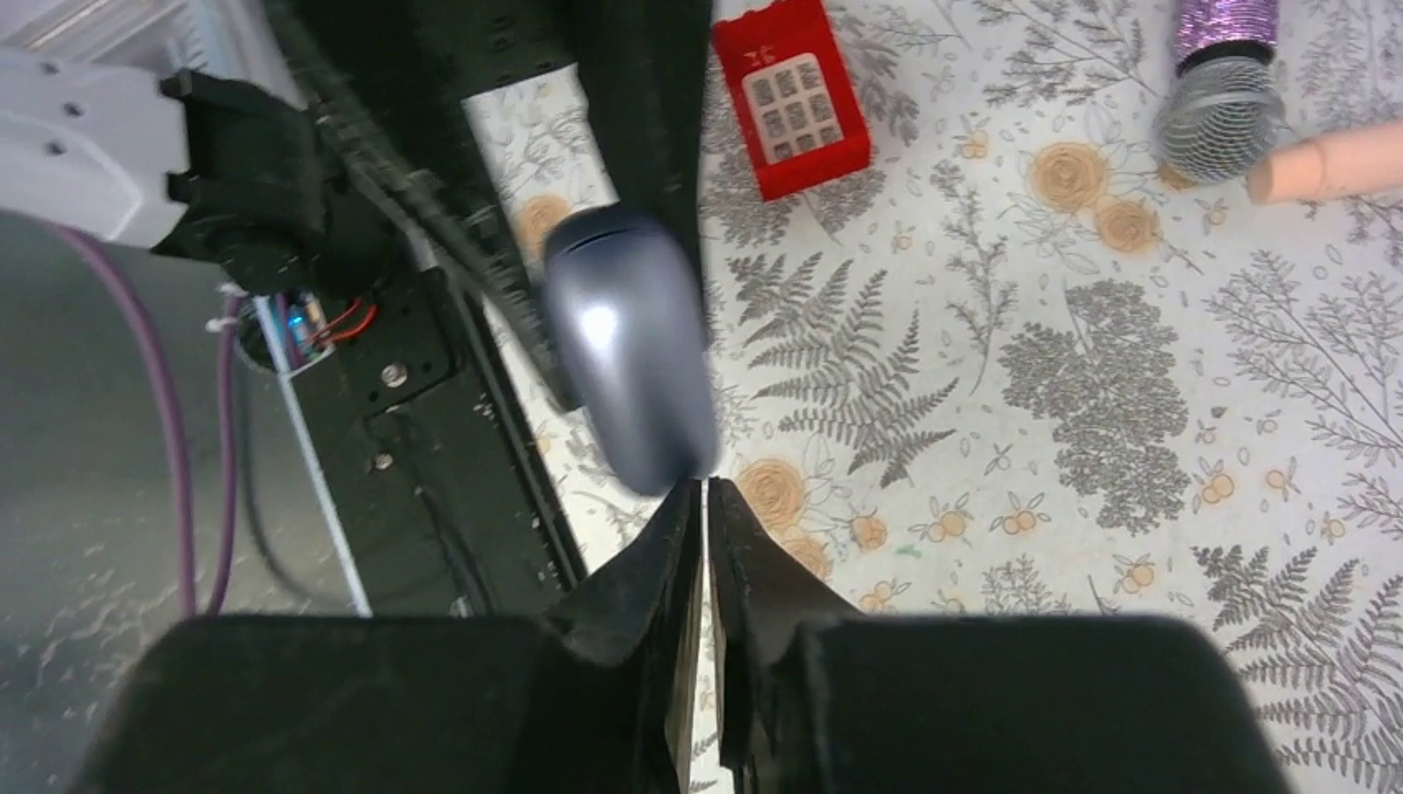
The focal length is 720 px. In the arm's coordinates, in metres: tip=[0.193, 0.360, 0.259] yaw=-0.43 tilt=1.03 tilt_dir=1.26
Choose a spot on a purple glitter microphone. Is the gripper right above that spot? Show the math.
Purple glitter microphone: pixel (1215, 124)
Where the gripper would land: (796, 500)
Error right in the picture ≈ 0.204 m
Error up in the picture ≈ 0.174 m
Picture right, in the arm's axes = (cos(yaw), sin(yaw)) = (cos(-0.43), sin(-0.43)) = (0.909, -0.417)
Picture up, in the arm's axes = (-sin(yaw), cos(yaw)) = (0.417, 0.909)
Move = error right × picture right + error up × picture up = 0.204 × (0.909, -0.417) + 0.174 × (0.417, 0.909) = (0.258, 0.073) m
Goal = tip + move = (0.193, 0.360) + (0.258, 0.073) = (0.451, 0.433) m
Distance to move = √(0.258² + 0.073²) = 0.268 m
Lined up (within 0.02 m)? 0.268 ≥ 0.02, so no
